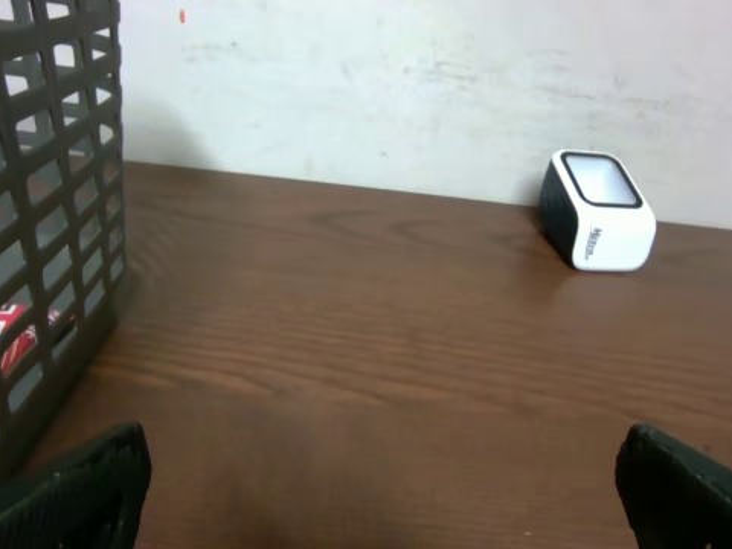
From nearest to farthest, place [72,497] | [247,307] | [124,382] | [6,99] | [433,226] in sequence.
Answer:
[72,497] → [6,99] → [124,382] → [247,307] → [433,226]

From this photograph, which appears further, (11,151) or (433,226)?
(433,226)

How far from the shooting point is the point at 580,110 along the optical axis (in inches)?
22.12

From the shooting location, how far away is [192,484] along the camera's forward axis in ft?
0.85

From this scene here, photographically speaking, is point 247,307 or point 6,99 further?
point 247,307

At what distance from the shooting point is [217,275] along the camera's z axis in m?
0.42

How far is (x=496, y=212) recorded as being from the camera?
1.934 feet

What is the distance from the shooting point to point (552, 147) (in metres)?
0.58

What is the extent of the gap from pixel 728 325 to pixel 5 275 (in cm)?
53.7

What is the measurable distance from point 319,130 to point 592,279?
1.118 ft

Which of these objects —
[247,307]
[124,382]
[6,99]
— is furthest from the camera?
[247,307]

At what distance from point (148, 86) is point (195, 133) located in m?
0.07

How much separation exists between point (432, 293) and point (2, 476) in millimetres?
311

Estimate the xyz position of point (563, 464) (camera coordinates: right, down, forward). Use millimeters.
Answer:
(119, 115, 294)

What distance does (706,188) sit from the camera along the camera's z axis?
61.3 cm

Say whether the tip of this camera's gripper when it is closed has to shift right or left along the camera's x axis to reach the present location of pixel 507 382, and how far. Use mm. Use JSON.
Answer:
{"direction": "right", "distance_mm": 98}

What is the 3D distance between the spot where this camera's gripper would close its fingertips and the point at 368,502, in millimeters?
188

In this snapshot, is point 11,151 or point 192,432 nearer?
point 11,151

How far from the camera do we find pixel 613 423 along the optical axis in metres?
0.33

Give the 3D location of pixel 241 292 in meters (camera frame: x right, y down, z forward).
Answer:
(-0.100, 0.014, 0.403)

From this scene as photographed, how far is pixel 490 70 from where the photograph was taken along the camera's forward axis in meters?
0.54

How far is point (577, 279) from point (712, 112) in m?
0.29

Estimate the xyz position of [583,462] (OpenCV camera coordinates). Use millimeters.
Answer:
(133, 115, 297)

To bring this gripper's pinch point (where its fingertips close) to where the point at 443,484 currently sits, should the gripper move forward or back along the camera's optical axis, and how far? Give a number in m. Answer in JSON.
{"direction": "forward", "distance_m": 0.180}

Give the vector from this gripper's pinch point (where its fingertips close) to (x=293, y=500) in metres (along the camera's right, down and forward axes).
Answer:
(-0.039, 0.084, 0.163)

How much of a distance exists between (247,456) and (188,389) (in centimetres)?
6.5

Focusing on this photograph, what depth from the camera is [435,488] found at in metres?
0.27
